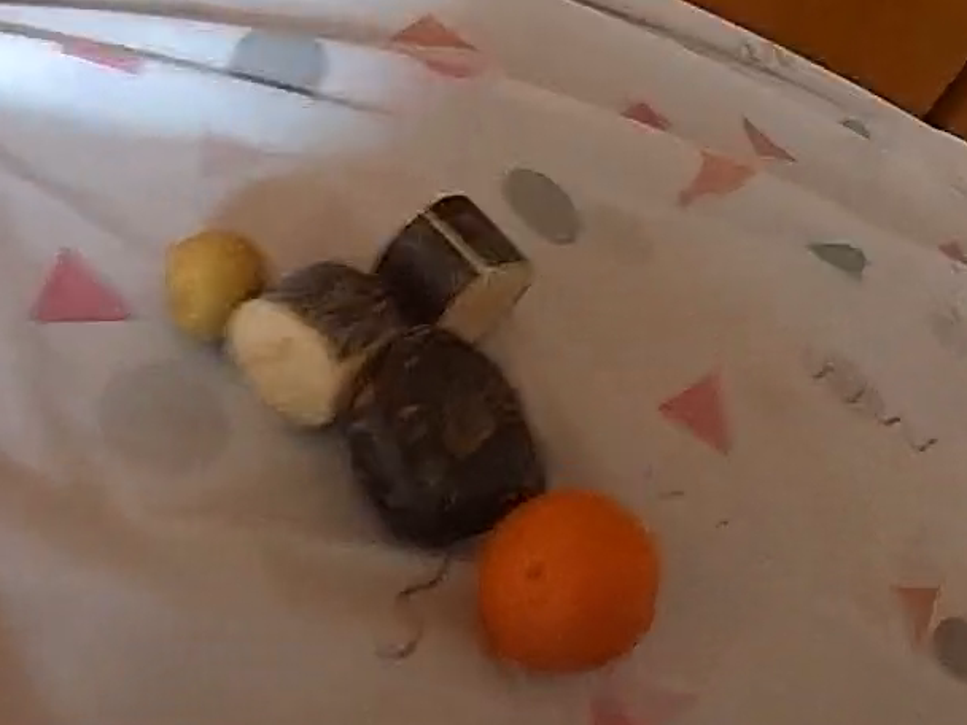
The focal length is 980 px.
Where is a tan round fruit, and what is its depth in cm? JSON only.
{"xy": [213, 267], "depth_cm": 22.1}
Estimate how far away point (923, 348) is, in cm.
35.6
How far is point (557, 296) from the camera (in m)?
0.290
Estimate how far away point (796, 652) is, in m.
0.246
